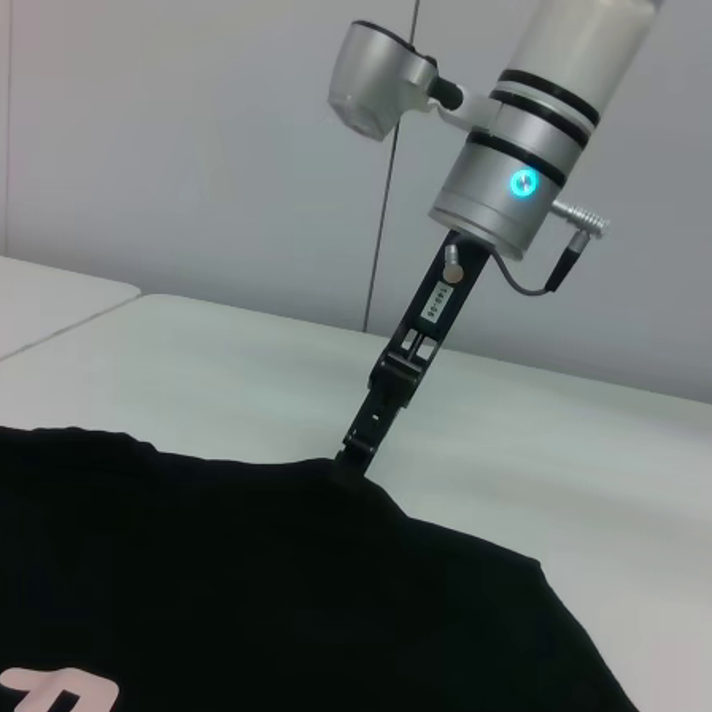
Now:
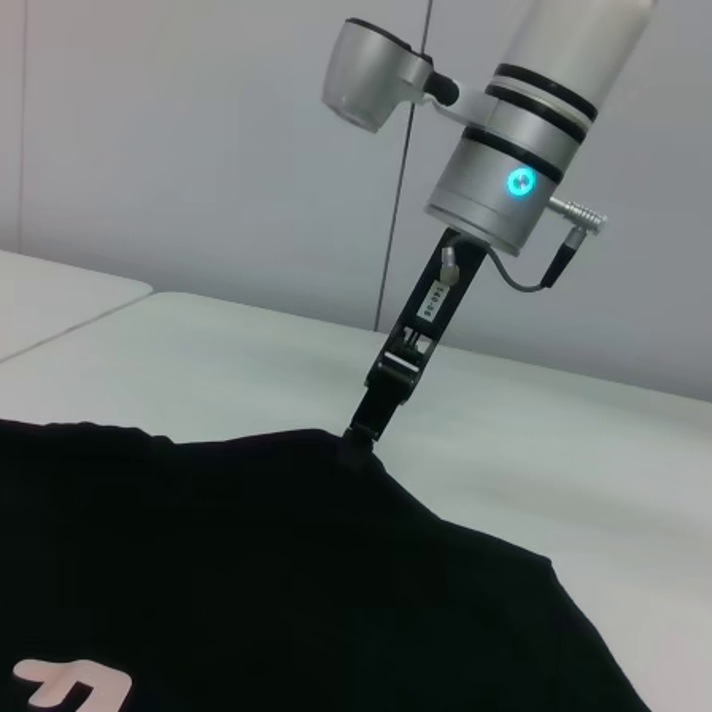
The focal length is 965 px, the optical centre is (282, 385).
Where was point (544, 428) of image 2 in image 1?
[532, 429]
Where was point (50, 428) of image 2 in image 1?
[37, 433]
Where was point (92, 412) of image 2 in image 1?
[79, 416]
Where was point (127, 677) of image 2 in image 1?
[115, 685]
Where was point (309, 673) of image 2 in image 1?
[297, 678]
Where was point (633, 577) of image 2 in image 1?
[621, 579]
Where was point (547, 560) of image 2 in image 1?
[536, 562]
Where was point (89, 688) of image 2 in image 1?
[76, 697]
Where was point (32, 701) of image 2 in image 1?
[18, 711]
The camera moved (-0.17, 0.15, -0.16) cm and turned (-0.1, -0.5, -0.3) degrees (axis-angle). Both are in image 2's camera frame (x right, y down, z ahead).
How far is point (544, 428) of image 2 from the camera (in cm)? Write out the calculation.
Match in image 1: (532, 429)
Lens distortion: small
Without the rotation = (532, 429) rotated by (0.1, 0.5, 0.3) degrees = (541, 429)
Disparity in x = 541 - 544 = -3 px, too small to triangulate
Depth ~ 68.9 cm
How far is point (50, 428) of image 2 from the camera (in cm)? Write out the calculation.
Match in image 1: (37, 433)
Lens distortion: small
Without the rotation = (37, 433) rotated by (0.1, 0.5, 0.3) degrees = (46, 430)
Disparity in x = 46 - 50 = -4 px, too small to triangulate
Depth ~ 57.4 cm
